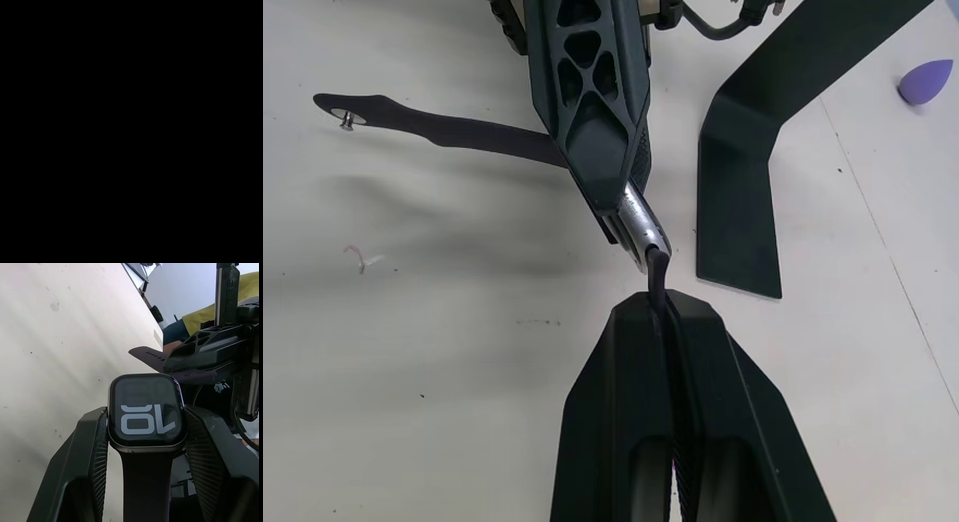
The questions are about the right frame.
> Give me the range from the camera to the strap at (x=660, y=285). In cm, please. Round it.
9
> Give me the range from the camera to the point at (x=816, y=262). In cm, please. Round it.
25
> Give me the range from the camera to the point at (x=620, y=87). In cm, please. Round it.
9
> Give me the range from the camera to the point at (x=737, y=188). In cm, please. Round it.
25
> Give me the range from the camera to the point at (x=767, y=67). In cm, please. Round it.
23
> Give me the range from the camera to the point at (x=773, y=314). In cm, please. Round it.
22
